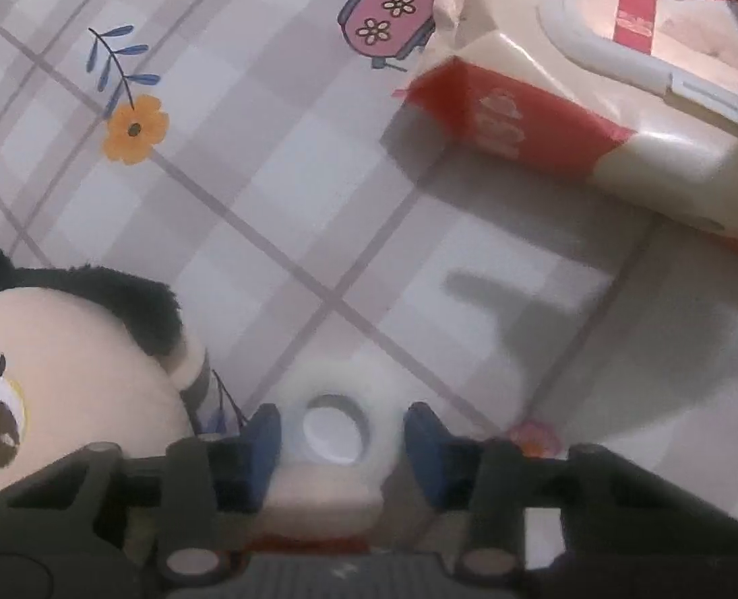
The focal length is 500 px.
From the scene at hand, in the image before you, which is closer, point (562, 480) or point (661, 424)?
point (562, 480)

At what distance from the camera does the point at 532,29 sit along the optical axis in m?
0.131

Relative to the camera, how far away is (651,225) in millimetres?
165

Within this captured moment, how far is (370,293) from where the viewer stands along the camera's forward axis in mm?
183

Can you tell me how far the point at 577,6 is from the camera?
0.128 m

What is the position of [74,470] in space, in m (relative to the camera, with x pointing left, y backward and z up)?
(0.055, -0.080, -0.032)

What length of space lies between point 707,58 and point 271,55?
0.174 m

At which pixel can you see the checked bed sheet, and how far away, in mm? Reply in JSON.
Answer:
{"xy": [270, 175], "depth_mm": 197}

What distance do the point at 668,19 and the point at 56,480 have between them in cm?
20.1

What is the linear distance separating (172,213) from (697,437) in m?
0.231

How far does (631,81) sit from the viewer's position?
126 mm

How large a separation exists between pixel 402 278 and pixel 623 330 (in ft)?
0.272

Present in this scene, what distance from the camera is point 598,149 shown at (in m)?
0.137

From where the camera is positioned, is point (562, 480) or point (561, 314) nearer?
point (562, 480)

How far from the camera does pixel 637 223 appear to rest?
166 mm

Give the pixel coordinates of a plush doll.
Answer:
(22,432)

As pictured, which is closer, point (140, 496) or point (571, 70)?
point (140, 496)

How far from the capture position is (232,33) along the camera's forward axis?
207 millimetres

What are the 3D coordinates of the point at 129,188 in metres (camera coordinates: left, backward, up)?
(0.109, -0.209, 0.051)
